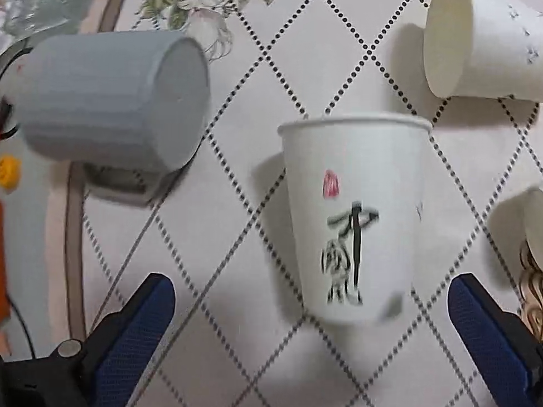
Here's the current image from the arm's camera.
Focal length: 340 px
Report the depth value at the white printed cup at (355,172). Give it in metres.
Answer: 0.133 metres
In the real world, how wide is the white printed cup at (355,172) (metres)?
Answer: 0.056 metres
